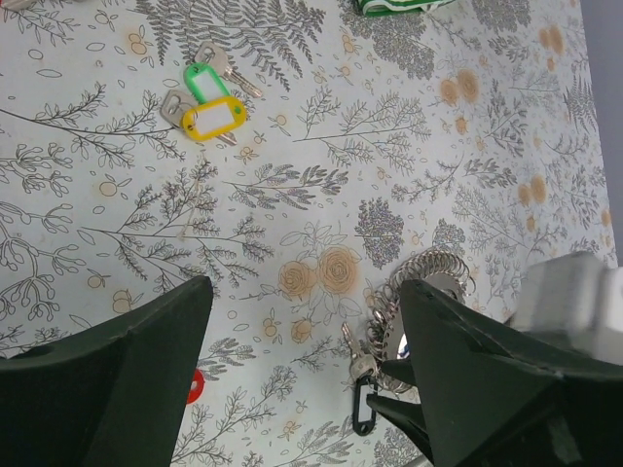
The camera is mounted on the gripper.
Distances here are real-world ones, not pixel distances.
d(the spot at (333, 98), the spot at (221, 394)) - 247mm
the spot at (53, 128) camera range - 209mm
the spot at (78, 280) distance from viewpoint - 210mm
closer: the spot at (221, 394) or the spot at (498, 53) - the spot at (221, 394)
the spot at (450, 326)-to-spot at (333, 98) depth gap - 225mm
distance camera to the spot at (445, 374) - 102mm
